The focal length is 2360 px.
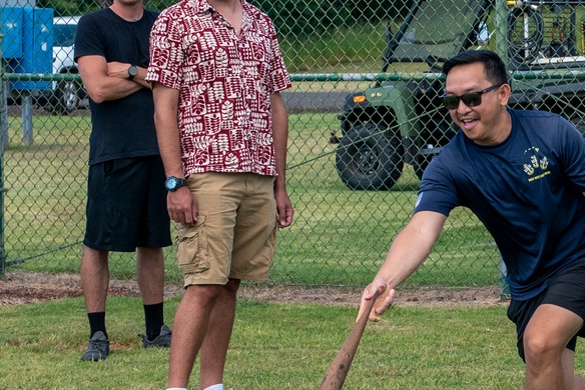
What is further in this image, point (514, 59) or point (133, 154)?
point (514, 59)

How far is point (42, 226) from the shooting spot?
20.6 metres

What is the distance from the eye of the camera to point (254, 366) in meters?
11.6

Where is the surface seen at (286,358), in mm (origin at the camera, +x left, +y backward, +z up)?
(28, -11935, -829)

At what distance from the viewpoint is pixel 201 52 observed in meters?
9.65

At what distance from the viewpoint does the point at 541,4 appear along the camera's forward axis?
21.6 metres

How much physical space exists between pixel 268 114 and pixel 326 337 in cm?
297

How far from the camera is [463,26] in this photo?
23329 millimetres

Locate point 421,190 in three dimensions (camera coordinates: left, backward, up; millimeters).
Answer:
(-452, -8293, 16)

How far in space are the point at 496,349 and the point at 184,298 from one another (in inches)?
114

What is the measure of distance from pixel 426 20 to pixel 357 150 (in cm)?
152

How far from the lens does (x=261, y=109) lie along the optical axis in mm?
9949

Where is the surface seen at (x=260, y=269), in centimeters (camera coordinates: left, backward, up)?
(13, -1002, -32)

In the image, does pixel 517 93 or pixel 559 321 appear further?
pixel 517 93

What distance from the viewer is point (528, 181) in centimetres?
798

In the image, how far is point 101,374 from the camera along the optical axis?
11.3 meters

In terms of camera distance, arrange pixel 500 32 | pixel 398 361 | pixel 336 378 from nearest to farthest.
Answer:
pixel 336 378 < pixel 398 361 < pixel 500 32

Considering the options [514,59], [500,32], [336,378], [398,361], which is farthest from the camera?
[514,59]

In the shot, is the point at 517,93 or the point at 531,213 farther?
the point at 517,93

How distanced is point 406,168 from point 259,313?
42.7 ft

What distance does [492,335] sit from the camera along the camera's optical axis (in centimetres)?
1277

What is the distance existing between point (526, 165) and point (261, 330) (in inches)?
212

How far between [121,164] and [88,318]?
3.15 ft
